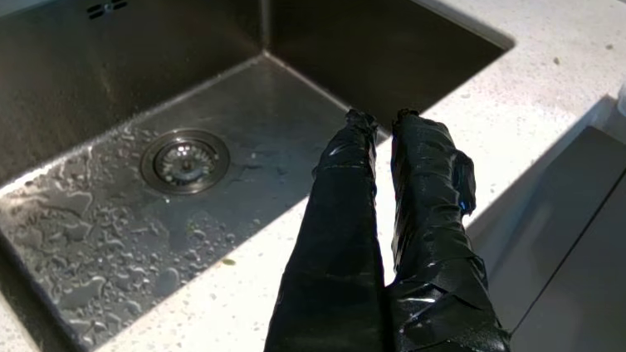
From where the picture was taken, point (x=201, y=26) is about 754mm away.
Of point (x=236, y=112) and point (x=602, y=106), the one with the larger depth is point (x=236, y=112).
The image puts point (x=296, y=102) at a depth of 795mm.
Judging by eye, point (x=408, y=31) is 648mm from the camera.
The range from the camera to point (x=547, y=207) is 651mm.
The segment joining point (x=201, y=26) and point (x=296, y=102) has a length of 169mm.
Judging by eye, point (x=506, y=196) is 422mm from the camera.
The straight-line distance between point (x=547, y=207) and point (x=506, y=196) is 265mm.
